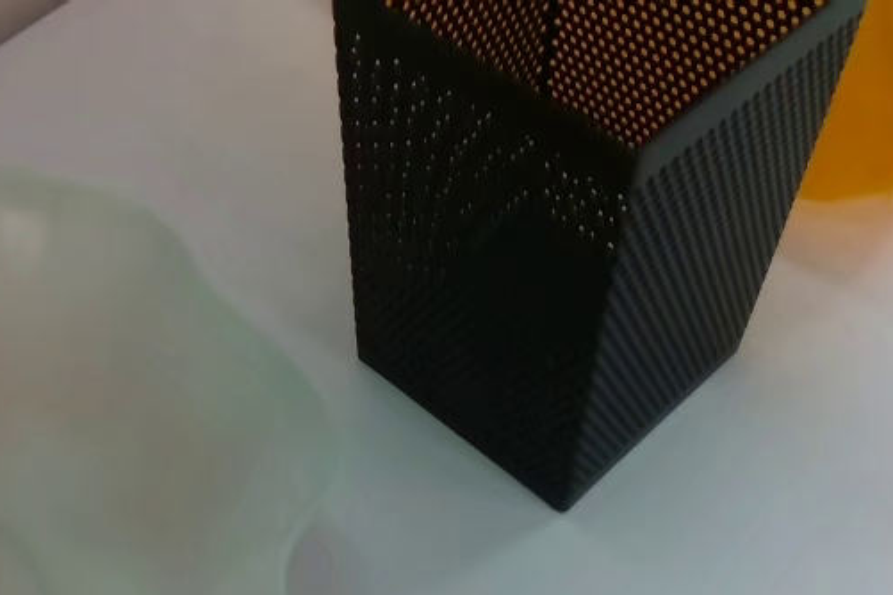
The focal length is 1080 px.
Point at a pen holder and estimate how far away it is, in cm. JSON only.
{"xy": [574, 170], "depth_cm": 18.0}
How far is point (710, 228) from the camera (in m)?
0.212
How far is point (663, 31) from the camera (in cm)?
23.7
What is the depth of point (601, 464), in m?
0.254
